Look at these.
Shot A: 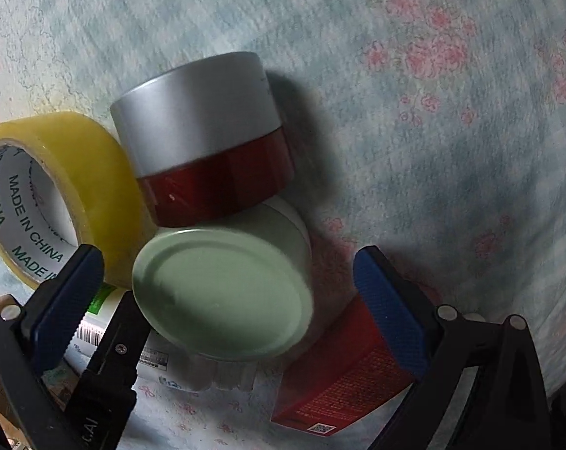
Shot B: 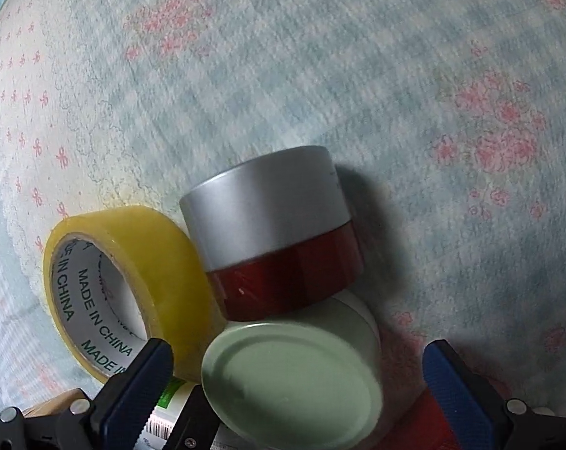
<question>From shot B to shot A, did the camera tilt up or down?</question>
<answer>Down.</answer>
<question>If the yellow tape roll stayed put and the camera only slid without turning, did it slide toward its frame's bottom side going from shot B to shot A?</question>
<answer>Yes.</answer>
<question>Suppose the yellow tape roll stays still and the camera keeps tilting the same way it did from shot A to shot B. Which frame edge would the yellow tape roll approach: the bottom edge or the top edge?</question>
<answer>The bottom edge.</answer>
